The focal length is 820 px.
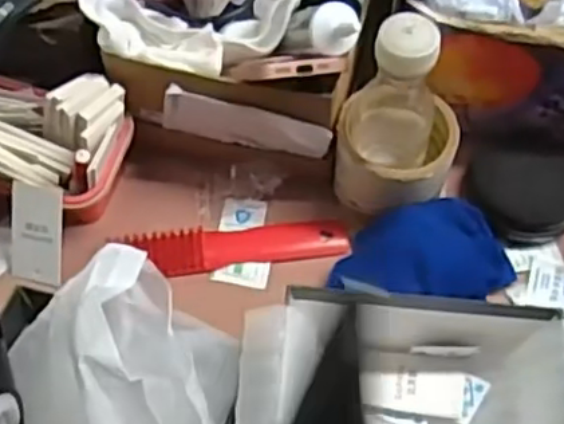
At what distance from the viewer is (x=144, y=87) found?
0.645 metres

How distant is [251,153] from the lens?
25.95 inches

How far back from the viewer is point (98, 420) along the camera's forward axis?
45.6 centimetres

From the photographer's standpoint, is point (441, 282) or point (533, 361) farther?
point (441, 282)

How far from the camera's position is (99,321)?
46.8 cm

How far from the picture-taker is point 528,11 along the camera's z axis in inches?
23.43

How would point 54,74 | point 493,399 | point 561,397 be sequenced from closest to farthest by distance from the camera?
point 561,397 → point 493,399 → point 54,74

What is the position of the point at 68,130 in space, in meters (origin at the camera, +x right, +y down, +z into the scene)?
(-0.161, -0.061, 0.613)

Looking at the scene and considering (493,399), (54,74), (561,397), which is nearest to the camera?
(561,397)

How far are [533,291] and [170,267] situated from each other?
0.276 metres

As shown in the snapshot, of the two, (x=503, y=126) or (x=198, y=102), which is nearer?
(x=198, y=102)

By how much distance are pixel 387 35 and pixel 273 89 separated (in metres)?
0.110

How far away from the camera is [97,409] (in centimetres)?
45.6

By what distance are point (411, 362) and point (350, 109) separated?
18.8cm

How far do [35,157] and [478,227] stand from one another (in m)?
0.343

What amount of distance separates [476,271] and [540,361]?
102mm

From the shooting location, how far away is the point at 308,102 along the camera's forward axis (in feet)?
1.964

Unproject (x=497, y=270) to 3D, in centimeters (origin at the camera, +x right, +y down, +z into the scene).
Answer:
(16.1, 4.4, 62.0)

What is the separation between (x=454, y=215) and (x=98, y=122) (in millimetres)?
277

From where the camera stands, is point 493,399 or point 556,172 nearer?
point 493,399

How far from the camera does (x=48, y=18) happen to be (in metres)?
0.635

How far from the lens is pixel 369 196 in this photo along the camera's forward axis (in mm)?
619

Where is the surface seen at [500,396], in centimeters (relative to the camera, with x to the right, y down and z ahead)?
(14.7, 12.4, 56.2)
